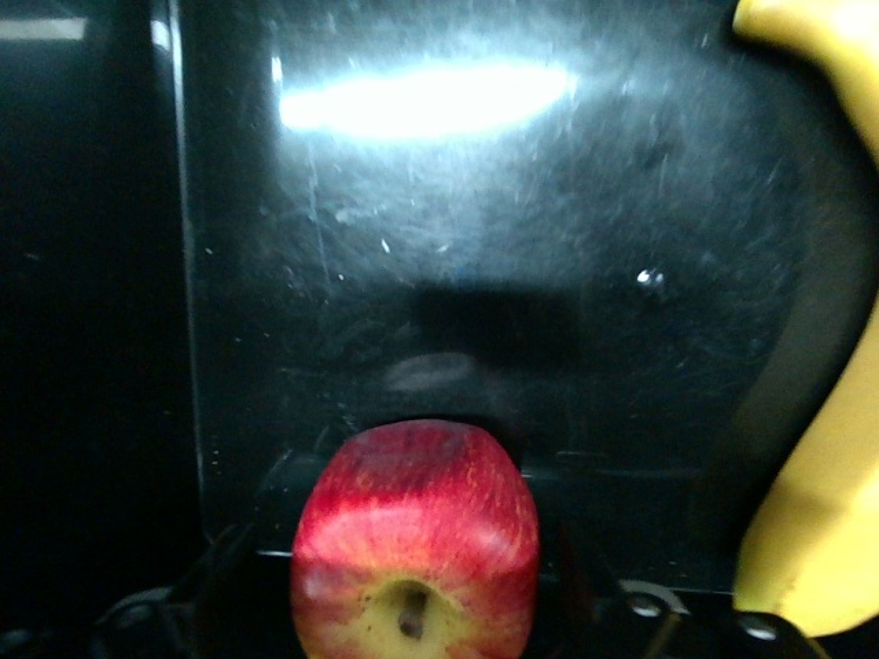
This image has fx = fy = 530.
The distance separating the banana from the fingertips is 12 cm.
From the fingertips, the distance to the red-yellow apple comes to 5 cm.
